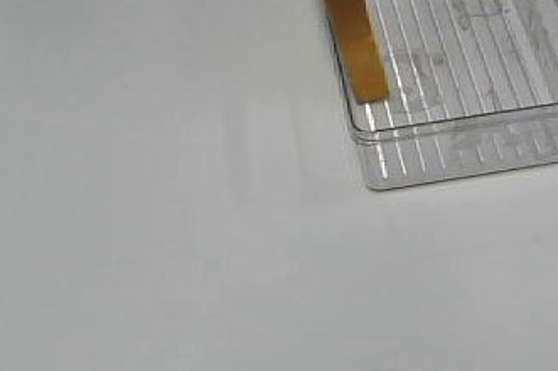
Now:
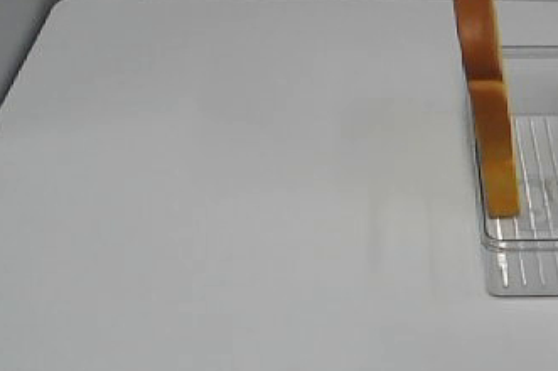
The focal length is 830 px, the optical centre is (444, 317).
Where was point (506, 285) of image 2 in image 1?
[386, 178]
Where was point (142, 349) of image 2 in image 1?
out of view
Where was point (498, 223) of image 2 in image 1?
[368, 109]
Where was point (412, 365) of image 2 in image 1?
[297, 279]
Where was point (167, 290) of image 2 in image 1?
[10, 236]
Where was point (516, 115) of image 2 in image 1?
out of view
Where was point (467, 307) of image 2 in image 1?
[348, 207]
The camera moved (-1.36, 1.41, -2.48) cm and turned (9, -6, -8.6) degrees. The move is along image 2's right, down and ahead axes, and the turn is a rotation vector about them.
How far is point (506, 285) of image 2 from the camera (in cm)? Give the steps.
Same point in image 1: (386, 178)
Lens distortion: small
Corrected for the turn = (386, 178) rotated by (-9, 6, 8.6) degrees = (484, 309)
Shift in y = 309 - 285 = 24 px
Pixels from centre = 309 - 317 = -8 px
Depth = (focal length * move down - pixels from centre * move ahead) / shift = (830 * 1.41 - (-8) * (-2.48)) / 24 = (1170.3 - 19.84) / 24 = 1150.46 / 24 = 47.9 cm
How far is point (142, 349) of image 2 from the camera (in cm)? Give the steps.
Same point in image 1: out of view, so can't triangulate
Depth: about 44.8 cm
